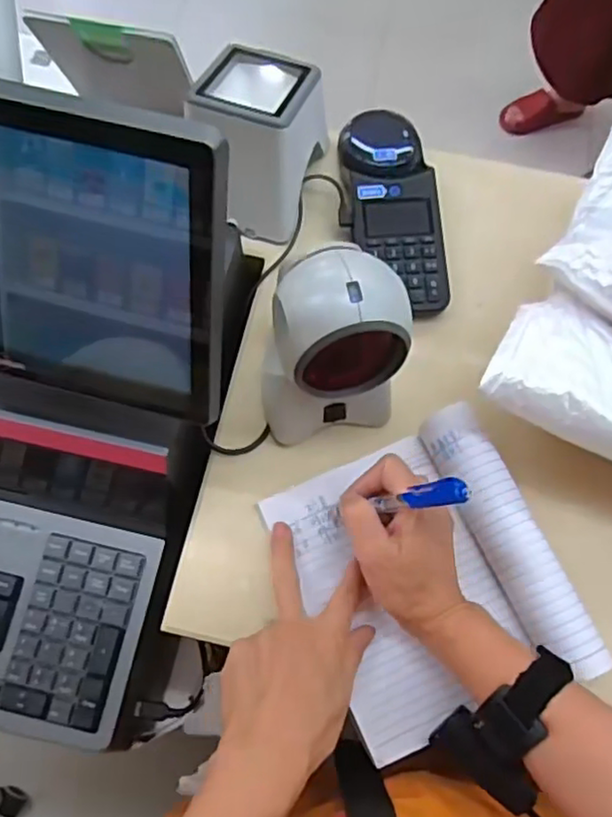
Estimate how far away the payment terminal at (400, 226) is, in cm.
57.3
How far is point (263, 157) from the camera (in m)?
0.485
